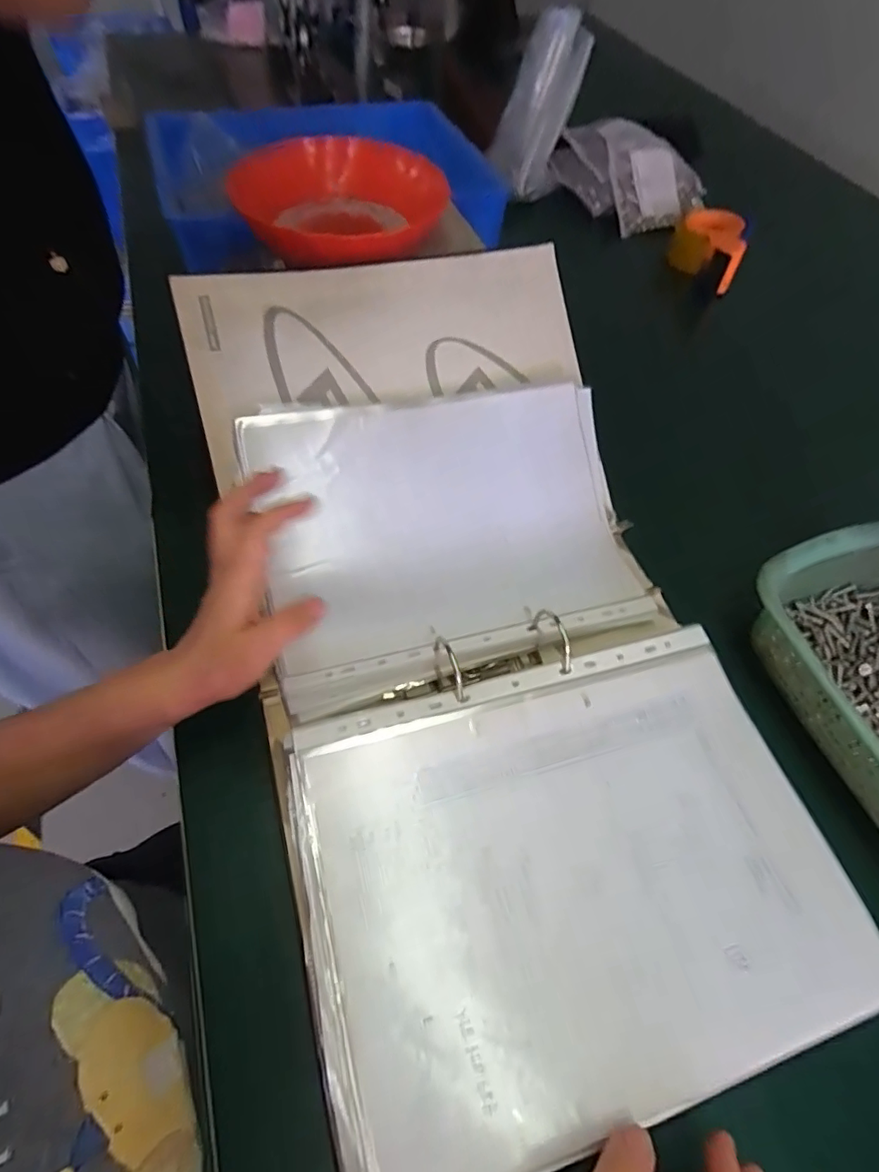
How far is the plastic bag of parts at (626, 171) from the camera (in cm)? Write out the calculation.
Opposite edges: (565, 128), (675, 222)
Real size ≈ 22.5 cm
Size in pixels = √((675 - 565)² + (222 - 128)²) = 145 px
Focal length ≈ 540 px
Depth = focal length · real size / size in pixels = 540 · 22.5 / 145 = 83.8 cm
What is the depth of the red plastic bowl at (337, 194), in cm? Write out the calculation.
Opposite edges: (226, 194), (450, 194)
Real size ≈ 22.6 cm
Size in pixels = 450 - 226 = 224 px
Depth = focal length · real size / size in pixels = 540 · 22.6 / 224 = 54.5 cm
